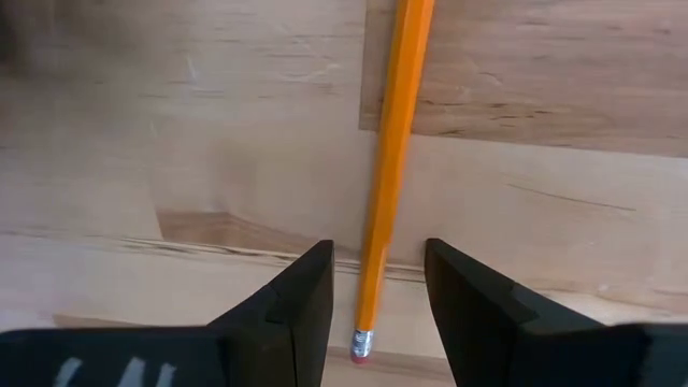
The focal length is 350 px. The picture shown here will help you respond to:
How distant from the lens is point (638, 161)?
3.65 inches

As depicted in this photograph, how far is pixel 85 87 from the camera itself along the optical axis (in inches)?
3.67

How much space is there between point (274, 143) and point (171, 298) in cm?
7.8

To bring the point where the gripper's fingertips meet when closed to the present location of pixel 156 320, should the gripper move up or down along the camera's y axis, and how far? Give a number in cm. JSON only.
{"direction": "down", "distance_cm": 3.2}

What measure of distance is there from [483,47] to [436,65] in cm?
1.1

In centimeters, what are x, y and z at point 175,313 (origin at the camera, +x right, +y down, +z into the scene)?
(-6.8, 4.6, 13.4)

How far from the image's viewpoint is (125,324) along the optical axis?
140 mm

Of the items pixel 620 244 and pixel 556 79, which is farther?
pixel 620 244

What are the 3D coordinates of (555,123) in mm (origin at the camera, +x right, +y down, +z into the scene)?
(52, -18, 89)

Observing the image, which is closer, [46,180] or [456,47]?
[456,47]

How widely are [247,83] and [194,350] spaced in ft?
0.233

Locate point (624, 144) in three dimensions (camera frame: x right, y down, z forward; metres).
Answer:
(0.072, -0.013, 0.090)

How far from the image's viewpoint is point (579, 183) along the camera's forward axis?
0.097 m

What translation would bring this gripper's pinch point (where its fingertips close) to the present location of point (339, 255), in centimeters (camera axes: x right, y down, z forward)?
(-1.4, 0.2, 0.5)

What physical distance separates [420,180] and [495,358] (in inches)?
1.92

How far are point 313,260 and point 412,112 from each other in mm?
45

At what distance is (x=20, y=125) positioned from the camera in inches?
3.94

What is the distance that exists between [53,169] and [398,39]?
110 millimetres

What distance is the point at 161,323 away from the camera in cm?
13.8

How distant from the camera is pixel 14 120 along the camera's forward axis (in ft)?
0.326

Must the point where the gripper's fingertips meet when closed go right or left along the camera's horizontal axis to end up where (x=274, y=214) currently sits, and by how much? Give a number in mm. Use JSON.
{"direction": "left", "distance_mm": 34}

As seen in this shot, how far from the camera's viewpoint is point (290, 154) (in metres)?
0.098

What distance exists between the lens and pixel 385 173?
0.095 metres

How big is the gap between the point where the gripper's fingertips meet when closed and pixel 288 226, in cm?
3.1

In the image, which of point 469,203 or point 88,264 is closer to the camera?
point 469,203
